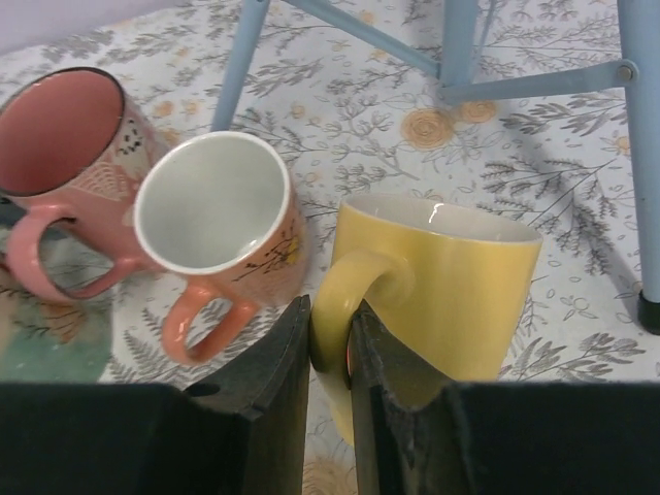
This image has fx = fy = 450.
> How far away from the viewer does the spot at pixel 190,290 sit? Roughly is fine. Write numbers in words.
two hundred twenty-six millimetres
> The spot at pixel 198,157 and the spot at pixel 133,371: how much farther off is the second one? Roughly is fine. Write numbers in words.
fifty-six millimetres
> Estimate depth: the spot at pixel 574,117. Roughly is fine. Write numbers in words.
three hundred twenty-three millimetres
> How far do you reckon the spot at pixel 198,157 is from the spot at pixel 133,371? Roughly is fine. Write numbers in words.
one hundred fifty-seven millimetres
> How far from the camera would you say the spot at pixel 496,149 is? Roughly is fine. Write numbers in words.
three hundred twenty-four millimetres
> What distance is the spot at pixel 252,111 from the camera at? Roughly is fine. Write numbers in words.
three hundred eighty millimetres
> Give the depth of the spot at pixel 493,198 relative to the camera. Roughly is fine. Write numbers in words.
three hundred eight millimetres
